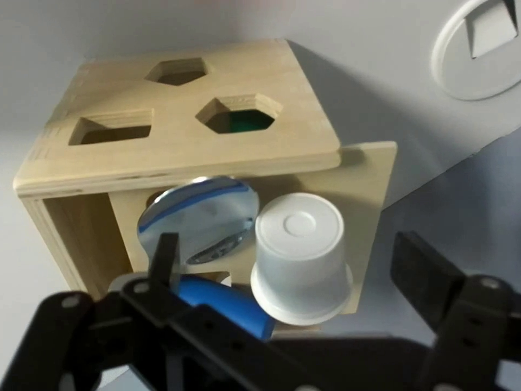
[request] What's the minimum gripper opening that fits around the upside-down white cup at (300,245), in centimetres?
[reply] 4.0 centimetres
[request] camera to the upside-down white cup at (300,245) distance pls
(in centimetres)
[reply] 16.8 centimetres
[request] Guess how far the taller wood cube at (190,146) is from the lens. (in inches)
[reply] 7.1 inches
